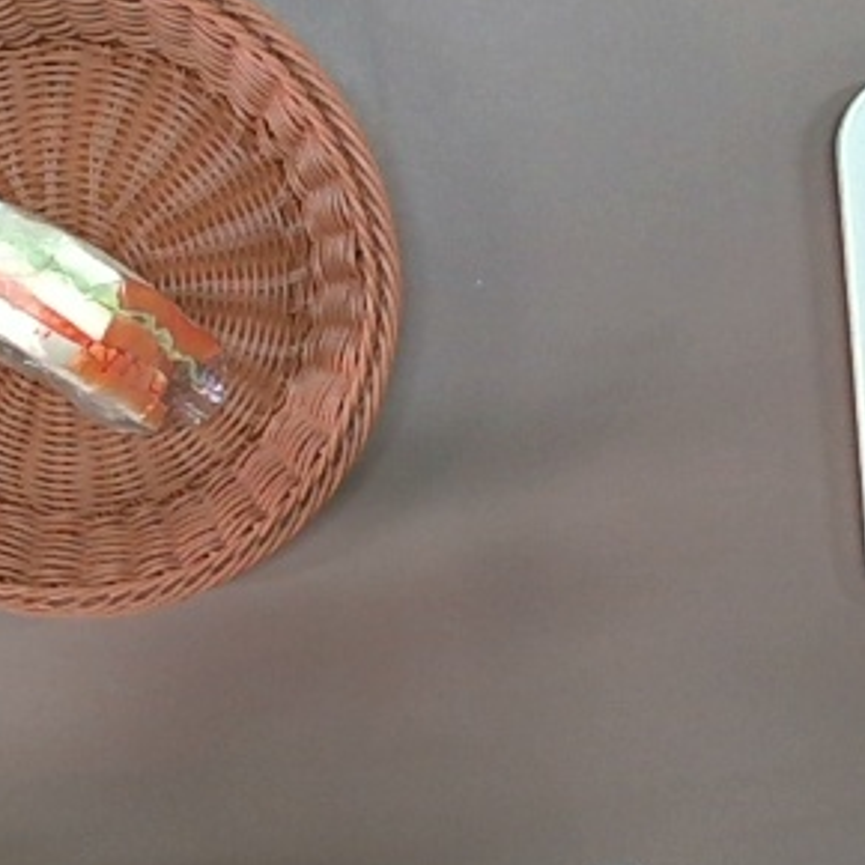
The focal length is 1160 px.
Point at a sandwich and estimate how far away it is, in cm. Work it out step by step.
Pixel: (43, 293)
Opposite edges: (22, 366), (95, 250)
Size in pixels = √((95 - 22)² + (366 - 250)²) = 137 px
Actual size ≈ 5.3 cm
Distance from the camera = focal length × actual size / size in pixels = 1160 × 5.3 / 137 = 44.9 cm
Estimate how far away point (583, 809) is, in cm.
61.1
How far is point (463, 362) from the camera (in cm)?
56.1
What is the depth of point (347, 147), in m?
0.488
